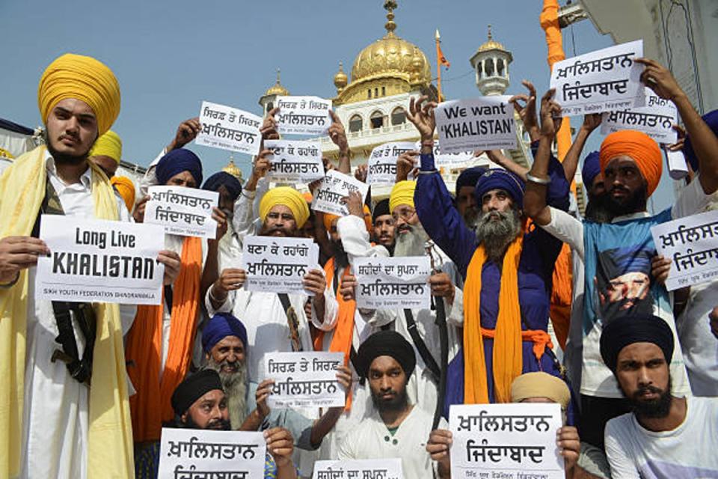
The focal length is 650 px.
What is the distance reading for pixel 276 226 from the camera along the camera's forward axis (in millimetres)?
4812

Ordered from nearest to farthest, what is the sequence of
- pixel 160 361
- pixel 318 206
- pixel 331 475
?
pixel 331 475, pixel 160 361, pixel 318 206

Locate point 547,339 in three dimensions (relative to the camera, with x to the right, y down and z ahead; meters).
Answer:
(1.04, 0.55, 3.57)

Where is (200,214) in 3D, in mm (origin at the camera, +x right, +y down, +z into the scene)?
(-1042, -164, 4266)

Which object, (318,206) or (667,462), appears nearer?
(667,462)

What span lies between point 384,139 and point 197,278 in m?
36.4

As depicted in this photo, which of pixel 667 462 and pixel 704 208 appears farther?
pixel 704 208

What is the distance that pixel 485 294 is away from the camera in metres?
3.70

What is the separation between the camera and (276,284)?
13.8 feet

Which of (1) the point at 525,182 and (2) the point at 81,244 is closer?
(2) the point at 81,244

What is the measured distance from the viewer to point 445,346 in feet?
13.4

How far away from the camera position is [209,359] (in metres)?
4.14

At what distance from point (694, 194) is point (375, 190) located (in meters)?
30.9

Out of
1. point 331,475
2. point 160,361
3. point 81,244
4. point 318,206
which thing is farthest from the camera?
point 318,206

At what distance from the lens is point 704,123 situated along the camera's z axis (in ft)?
11.6

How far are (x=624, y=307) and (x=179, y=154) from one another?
3.16 metres

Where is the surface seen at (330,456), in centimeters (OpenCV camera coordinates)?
(-19, 143, 430)

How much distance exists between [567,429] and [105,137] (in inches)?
159

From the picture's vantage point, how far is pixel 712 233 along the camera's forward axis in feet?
10.8

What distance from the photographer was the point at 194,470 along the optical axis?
10.5ft

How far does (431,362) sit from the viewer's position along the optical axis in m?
4.25

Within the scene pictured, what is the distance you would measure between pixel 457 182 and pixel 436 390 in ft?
5.64

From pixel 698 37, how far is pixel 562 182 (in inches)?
152
